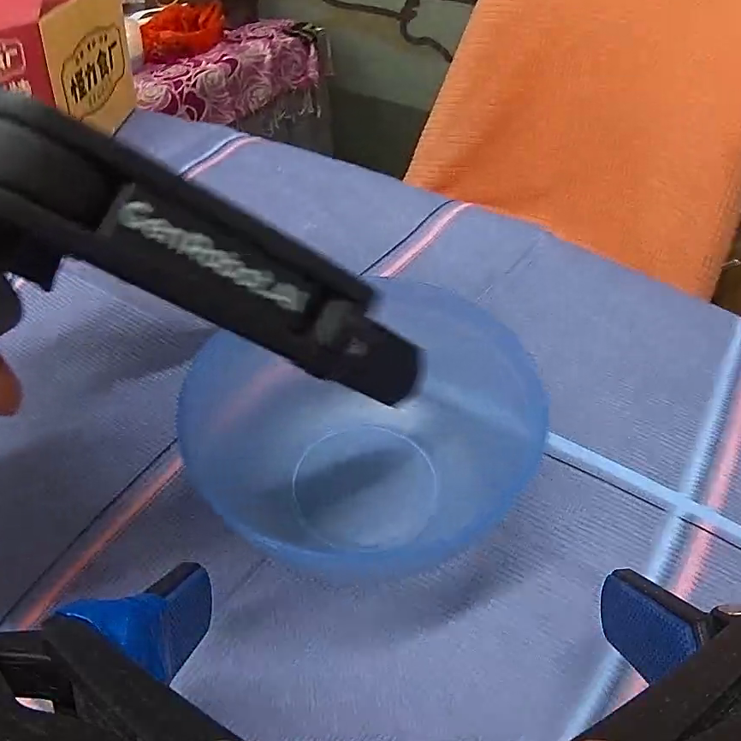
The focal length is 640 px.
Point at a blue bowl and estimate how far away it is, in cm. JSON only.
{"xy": [345, 485], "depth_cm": 20.2}
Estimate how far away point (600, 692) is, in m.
0.162
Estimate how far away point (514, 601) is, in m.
0.180
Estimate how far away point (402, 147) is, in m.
1.412
